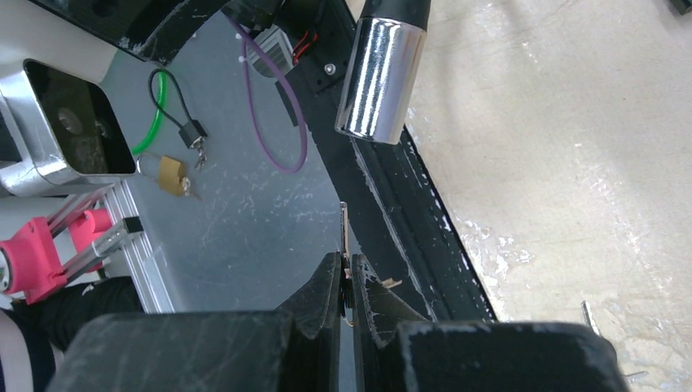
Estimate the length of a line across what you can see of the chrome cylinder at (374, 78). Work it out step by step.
True size ≈ 2.3 cm
Edges: (347, 72), (412, 88)
Apparent size = √((412 - 347)² + (88 - 72)²) = 67 px
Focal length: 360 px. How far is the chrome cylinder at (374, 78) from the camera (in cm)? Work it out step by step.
Depth = focal length × true size / apparent size = 360 × 2.3 / 67 = 12.4 cm
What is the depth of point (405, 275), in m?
0.41
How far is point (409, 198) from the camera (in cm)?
40.5
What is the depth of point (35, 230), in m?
0.73
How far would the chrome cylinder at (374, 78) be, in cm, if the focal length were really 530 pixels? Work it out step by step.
Depth = focal length × true size / apparent size = 530 × 2.3 / 67 = 18.2 cm
